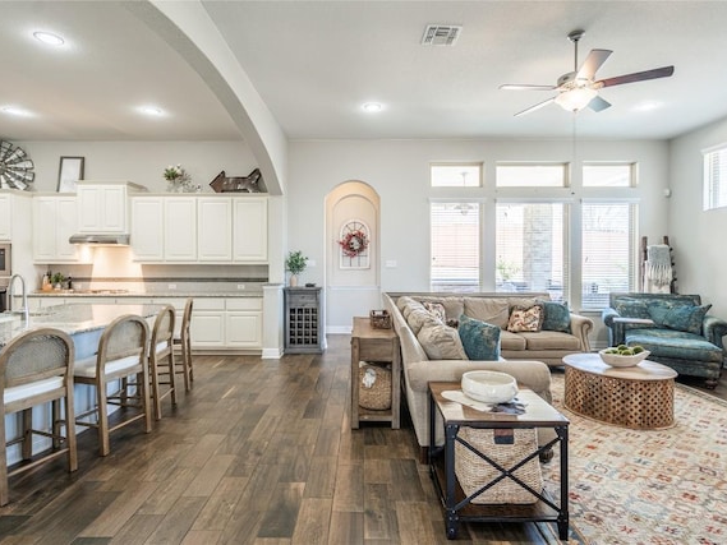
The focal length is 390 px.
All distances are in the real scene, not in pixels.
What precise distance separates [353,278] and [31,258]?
17.0ft

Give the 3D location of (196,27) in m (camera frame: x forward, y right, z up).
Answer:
(2.86, -1.22, 1.78)

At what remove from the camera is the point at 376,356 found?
3.28 metres

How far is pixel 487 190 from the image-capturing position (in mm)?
6263

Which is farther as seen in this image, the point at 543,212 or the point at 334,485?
the point at 543,212

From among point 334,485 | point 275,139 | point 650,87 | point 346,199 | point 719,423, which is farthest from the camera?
point 346,199

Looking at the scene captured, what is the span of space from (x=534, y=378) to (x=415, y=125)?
4090 mm

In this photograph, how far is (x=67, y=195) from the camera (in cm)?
581

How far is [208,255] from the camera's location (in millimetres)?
5880

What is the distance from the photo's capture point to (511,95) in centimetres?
452

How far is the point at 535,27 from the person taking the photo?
10.5 feet

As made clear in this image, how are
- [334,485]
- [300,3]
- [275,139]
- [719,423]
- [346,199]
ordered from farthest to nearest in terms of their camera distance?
[346,199], [275,139], [719,423], [300,3], [334,485]

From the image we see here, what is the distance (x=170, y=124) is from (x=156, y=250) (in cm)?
183

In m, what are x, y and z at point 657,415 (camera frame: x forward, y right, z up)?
(3.27, 2.42, -1.18)

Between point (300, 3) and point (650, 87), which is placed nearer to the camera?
point (300, 3)

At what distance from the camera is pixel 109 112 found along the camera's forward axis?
16.3 feet

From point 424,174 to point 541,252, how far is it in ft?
7.31

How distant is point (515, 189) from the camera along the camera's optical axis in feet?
20.5

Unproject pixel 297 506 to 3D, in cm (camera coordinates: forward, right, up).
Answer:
(221, -37, -131)

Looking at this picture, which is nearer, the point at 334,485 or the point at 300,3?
the point at 334,485

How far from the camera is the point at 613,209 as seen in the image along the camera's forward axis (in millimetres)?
6252

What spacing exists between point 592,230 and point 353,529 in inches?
234

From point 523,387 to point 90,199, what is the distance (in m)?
6.22
